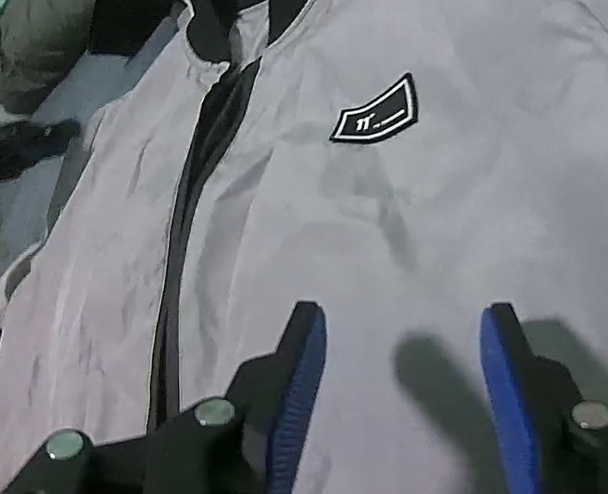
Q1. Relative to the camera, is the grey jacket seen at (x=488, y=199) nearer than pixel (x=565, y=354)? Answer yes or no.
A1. no

